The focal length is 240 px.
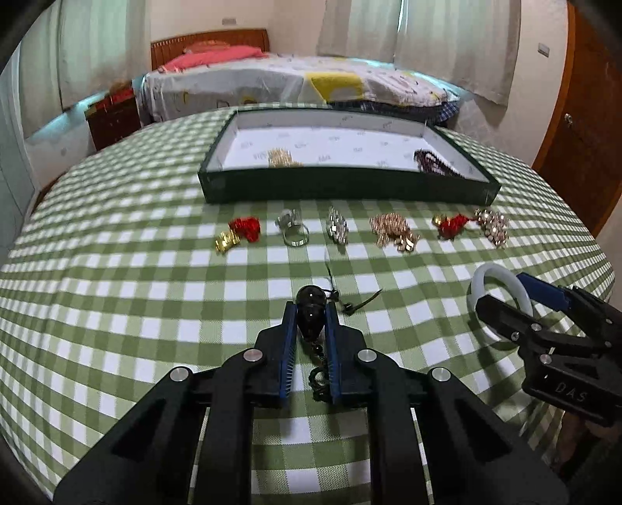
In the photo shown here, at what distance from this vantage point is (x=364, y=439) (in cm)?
9.0

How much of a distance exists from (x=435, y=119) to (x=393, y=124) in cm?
115.9

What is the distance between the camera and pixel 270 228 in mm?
188

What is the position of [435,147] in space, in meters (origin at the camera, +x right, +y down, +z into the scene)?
(0.211, -0.174, 0.339)

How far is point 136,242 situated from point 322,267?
16.1 cm

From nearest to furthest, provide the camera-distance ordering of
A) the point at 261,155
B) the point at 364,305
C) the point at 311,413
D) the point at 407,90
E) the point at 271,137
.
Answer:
the point at 311,413, the point at 364,305, the point at 261,155, the point at 271,137, the point at 407,90

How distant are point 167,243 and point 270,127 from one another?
260 millimetres

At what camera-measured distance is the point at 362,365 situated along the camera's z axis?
71mm

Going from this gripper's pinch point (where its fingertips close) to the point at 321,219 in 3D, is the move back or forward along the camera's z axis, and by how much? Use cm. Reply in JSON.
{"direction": "forward", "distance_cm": 6.8}

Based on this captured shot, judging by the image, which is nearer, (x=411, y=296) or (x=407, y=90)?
(x=411, y=296)

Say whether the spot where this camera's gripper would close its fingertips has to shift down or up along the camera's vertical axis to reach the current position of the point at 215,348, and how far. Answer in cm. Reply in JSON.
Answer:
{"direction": "down", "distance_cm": 2.1}

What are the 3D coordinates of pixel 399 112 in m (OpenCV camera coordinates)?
(0.374, -0.583, 0.840)

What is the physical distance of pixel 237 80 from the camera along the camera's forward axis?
618 mm

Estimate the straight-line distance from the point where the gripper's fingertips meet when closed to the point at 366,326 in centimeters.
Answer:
3.5

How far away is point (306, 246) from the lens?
17.8 cm

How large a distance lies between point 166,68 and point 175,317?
2253 millimetres

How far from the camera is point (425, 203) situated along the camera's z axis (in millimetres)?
228

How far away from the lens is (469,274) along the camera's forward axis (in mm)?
167

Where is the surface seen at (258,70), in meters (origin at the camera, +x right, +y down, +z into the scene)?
(-0.154, -0.530, 0.547)

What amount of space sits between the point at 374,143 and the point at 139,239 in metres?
0.327

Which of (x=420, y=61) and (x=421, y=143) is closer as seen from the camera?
(x=421, y=143)

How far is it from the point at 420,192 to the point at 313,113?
224 millimetres

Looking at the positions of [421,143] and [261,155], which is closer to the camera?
[261,155]

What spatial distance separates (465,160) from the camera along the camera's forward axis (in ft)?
0.907

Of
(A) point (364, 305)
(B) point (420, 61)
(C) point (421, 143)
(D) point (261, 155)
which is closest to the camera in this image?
(A) point (364, 305)

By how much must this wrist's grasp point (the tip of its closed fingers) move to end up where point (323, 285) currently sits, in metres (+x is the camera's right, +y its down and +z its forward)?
(0.008, -0.012, 0.024)

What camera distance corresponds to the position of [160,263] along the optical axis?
0.513 ft
